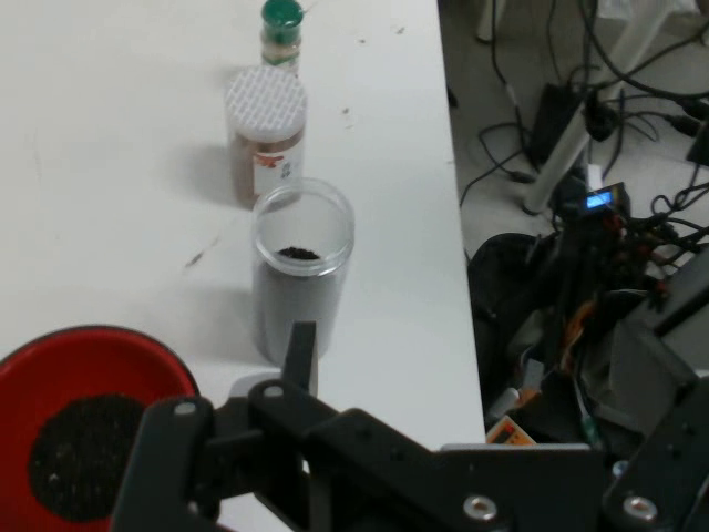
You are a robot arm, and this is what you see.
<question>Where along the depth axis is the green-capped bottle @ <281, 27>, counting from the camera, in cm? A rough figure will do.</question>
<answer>58 centimeters or so.</answer>
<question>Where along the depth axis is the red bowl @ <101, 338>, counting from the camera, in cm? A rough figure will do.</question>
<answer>48 centimeters or so.</answer>
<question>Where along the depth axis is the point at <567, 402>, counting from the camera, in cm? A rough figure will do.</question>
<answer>92 centimeters or so.</answer>
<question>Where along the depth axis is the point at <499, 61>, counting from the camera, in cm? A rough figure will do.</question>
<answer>151 centimeters or so.</answer>
